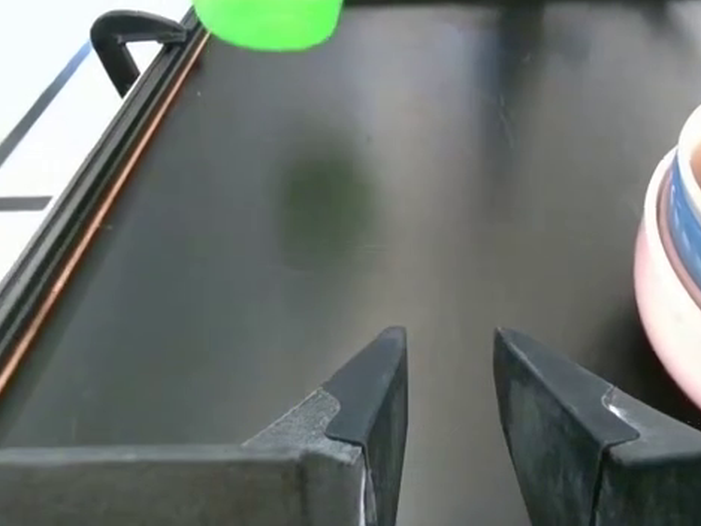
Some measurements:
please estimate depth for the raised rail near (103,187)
37.7 cm.
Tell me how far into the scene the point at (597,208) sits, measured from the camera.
30.9 cm.
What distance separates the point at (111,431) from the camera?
25.9 cm.
